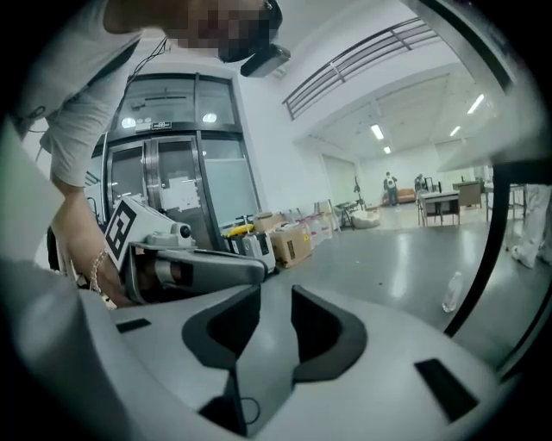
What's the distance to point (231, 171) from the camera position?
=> 2.34 m
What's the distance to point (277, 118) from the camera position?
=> 2.74 m
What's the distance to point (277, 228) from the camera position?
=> 1.83 m
